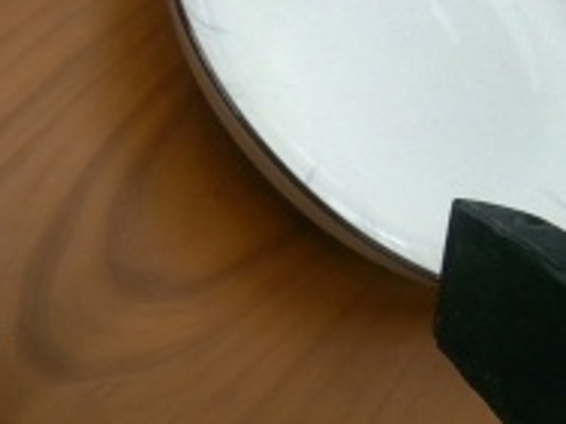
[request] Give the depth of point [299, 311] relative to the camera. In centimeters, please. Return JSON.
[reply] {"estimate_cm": 17.2}
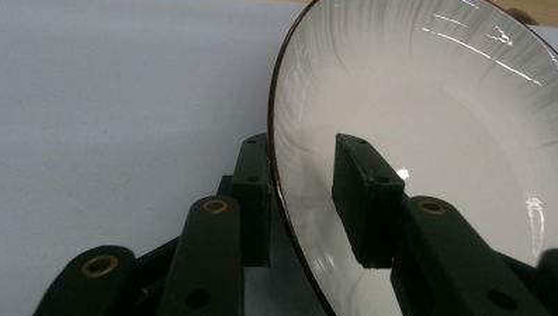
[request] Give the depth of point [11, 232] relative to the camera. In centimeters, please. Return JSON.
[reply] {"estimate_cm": 8.5}
